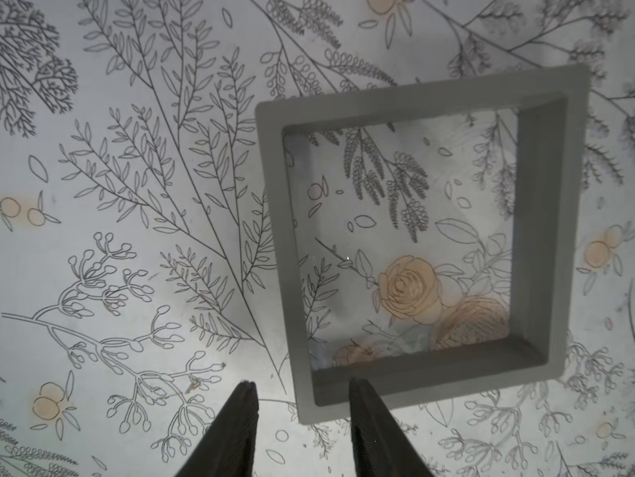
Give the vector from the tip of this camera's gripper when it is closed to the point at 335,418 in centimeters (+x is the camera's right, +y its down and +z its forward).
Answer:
(1.4, 2.0, 1.7)

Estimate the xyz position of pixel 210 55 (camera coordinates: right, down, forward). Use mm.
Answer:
(-38, -61, 92)

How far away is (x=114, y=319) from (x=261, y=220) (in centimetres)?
7.2

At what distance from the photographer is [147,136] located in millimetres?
94

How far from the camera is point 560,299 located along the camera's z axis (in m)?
0.12

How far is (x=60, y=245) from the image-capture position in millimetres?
96

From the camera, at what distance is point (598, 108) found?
115mm

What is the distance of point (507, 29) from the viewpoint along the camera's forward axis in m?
0.10

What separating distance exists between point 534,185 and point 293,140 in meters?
0.10

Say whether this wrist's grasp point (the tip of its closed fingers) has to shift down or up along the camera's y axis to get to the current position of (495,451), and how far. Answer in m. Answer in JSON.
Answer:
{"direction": "down", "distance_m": 0.049}

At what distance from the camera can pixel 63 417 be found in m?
0.11

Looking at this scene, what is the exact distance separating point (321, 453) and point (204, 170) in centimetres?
13.0

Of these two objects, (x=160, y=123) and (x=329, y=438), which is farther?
(x=329, y=438)

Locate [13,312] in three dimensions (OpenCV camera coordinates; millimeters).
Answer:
(-122, 28, 98)

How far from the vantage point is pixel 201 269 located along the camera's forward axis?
10.5 cm

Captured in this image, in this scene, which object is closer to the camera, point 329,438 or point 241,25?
point 241,25

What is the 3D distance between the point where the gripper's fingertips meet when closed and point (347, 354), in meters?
0.03

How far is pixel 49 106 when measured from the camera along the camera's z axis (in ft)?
0.29

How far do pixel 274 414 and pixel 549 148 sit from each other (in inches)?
6.01

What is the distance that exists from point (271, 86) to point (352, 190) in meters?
0.05

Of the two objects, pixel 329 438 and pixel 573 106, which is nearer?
pixel 573 106

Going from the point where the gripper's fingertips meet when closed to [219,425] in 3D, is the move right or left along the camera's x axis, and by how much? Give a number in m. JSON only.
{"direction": "left", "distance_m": 0.019}

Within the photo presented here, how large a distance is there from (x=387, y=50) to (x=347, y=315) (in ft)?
0.32

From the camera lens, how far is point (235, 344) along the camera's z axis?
0.366ft

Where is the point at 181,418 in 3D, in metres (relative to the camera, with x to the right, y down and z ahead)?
(-0.061, 0.075, 0.115)
